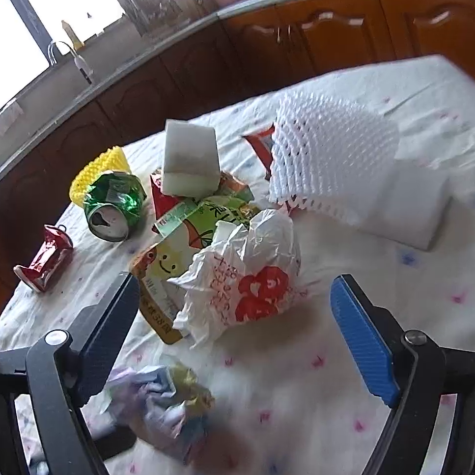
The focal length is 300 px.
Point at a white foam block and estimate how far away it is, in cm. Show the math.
Pixel: (190, 172)
Opposite edges: (164, 157), (218, 161)
Size in the image = √((218 - 164)² + (161 - 157)²) = 54 px
Actual size ≈ 4.7 cm
Depth = focal length · actual size / size in the image = 300 · 4.7 / 54 = 26.1 cm
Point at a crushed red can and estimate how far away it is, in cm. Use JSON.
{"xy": [53, 256], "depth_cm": 34.0}
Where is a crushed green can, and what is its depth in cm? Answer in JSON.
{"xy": [124, 211], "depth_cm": 32.1}
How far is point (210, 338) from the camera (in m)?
0.15
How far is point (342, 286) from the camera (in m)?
0.10
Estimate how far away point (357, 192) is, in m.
0.17
